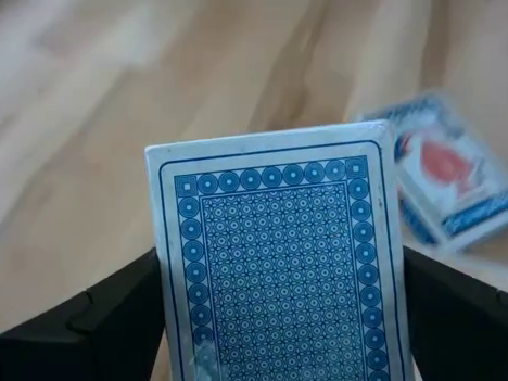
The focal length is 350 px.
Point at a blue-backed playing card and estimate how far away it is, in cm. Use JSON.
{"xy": [279, 261], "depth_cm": 9.0}
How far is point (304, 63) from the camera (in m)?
0.253
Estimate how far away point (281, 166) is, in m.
0.091
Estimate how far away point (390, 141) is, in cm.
9.0
